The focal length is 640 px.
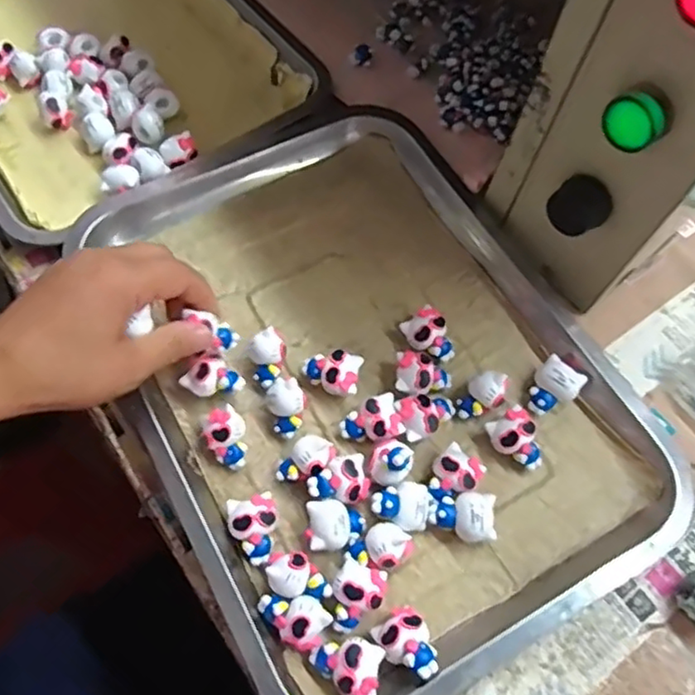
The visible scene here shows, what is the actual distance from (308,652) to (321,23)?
0.459 m

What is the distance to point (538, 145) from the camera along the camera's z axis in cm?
38.2

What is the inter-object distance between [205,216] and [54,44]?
0.199 metres

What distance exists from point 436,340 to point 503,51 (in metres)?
0.256

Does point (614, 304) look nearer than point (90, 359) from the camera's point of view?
No

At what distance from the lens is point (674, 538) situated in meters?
0.357

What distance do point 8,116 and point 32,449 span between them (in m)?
0.312

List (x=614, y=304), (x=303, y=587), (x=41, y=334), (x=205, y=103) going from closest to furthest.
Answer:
(x=41, y=334)
(x=303, y=587)
(x=614, y=304)
(x=205, y=103)

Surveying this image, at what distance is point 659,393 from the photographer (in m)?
0.419

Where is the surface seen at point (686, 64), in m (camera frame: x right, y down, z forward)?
(0.149, -0.125, 0.294)

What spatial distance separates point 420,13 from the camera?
530 millimetres

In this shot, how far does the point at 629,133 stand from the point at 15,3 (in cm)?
51.8

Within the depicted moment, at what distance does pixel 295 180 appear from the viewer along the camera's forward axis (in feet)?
1.488

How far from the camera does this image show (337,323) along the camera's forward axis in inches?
16.31

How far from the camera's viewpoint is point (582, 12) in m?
0.315

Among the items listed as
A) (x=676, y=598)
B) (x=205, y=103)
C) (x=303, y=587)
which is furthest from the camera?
(x=205, y=103)

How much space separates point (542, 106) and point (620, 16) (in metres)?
0.067

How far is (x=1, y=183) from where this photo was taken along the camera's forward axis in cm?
43.1

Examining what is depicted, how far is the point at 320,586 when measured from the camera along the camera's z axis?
0.329 m

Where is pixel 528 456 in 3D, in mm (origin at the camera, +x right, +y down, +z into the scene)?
(103, 63, 374)

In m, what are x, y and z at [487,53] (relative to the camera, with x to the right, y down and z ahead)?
(0.107, -0.227, 0.504)

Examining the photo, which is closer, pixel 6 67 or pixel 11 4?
pixel 6 67
